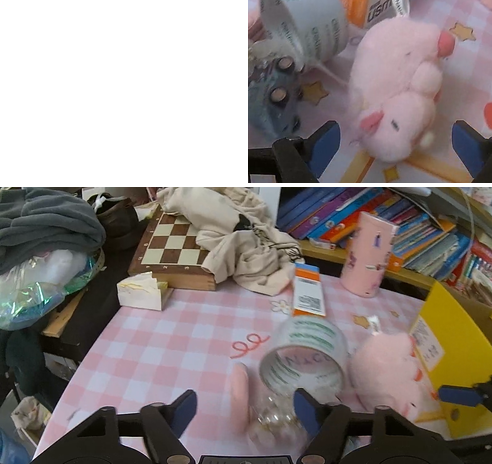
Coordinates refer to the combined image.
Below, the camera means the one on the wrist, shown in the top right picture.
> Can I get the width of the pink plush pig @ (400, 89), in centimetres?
6.4
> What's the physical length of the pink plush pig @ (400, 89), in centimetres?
10.6
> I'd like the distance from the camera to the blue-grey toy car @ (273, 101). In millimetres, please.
169
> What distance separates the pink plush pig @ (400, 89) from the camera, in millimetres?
181
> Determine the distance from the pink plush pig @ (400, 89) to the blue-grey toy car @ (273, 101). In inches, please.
3.5
